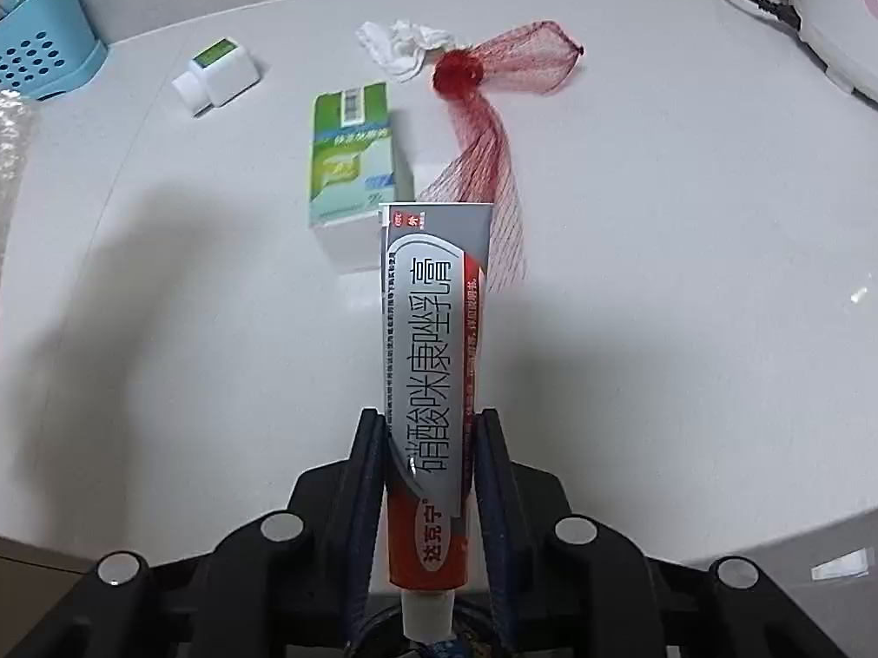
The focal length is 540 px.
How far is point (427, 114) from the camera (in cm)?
38.0
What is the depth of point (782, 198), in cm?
31.6
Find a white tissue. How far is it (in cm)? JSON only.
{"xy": [399, 49], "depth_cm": 41.4}
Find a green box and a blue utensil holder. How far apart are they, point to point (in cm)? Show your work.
Green box: at (350, 163), depth ≈ 29.5 cm
Blue utensil holder: at (41, 49), depth ≈ 43.1 cm
Gap in the image plane ≈ 43.9 cm
Depth gap = 43.1 − 29.5 = 13.6 cm
Total distance = √(gap in the image plane² + depth gap²) = √(43.9² + 13.6²) = 46.0 cm
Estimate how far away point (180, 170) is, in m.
0.380
